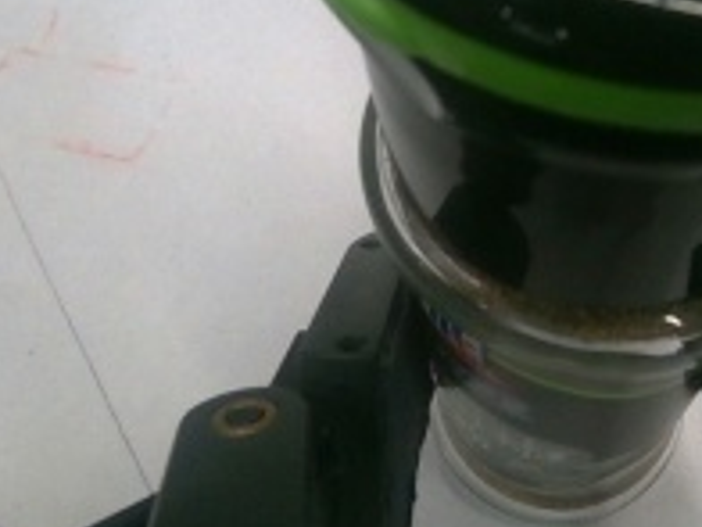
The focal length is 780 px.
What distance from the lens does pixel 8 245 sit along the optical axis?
168 millimetres

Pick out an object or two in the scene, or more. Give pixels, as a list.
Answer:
- glass spice jar (556,435)

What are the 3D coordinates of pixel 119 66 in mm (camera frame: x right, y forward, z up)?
(-51, 187, 45)

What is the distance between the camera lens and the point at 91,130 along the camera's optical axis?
0.179m

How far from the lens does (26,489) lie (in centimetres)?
14.3

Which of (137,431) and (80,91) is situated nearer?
(137,431)

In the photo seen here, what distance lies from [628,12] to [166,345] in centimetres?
12.9

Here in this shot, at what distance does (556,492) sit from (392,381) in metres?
0.033

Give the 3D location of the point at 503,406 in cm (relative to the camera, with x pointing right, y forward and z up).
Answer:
(1.4, 7.1, -1.3)

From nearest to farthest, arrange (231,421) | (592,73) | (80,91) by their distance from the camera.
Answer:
(592,73) < (231,421) < (80,91)

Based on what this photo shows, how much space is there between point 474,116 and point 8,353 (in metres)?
0.136

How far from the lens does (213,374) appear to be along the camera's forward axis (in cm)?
14.7

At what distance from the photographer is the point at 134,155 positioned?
6.83 inches

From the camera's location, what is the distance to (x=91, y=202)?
0.556ft

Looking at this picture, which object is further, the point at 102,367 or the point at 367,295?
the point at 102,367

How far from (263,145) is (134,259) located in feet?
0.113

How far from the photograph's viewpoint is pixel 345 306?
8.1 cm

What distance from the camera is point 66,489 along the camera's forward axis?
0.465 feet
